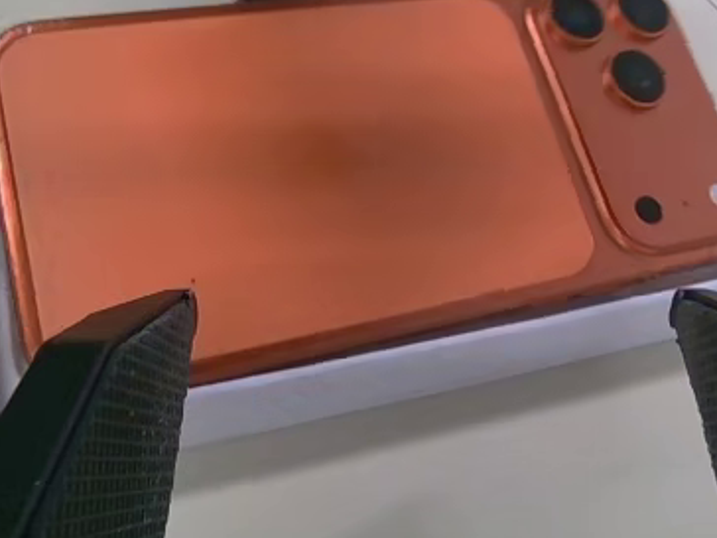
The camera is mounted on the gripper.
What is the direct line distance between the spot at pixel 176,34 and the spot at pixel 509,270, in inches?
Roughly 3in in a straight line.
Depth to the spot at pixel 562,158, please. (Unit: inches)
7in, roughly.
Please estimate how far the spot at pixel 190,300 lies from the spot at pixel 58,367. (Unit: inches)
1in
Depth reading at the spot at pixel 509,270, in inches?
Approximately 6in.
